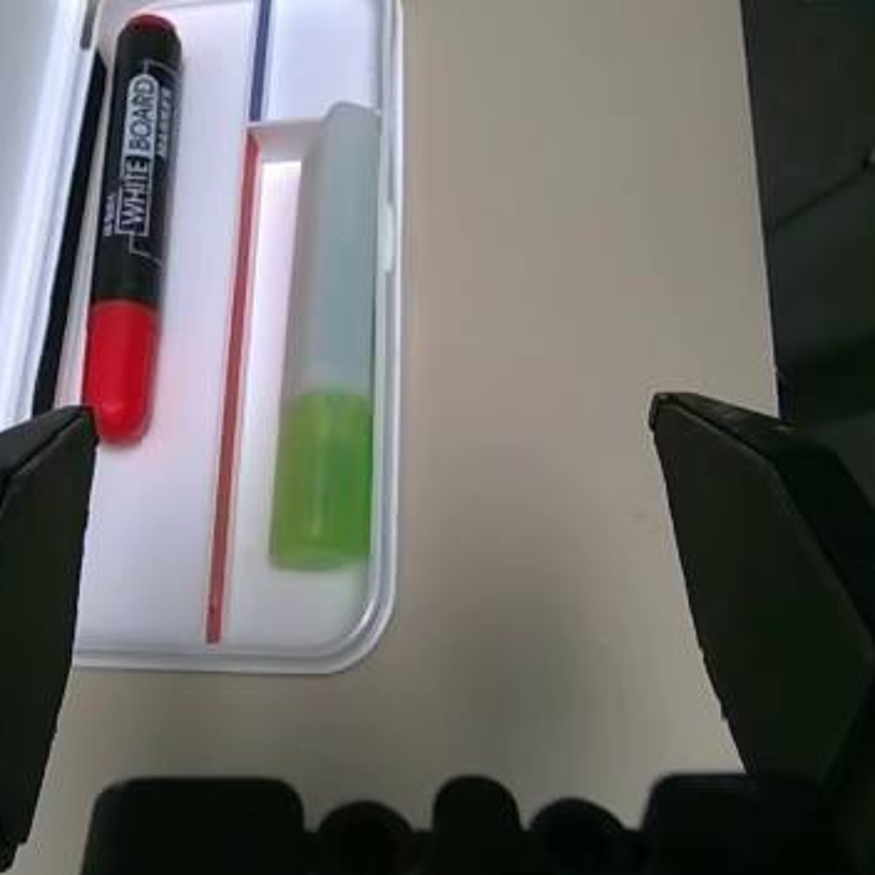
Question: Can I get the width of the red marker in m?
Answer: 0.016

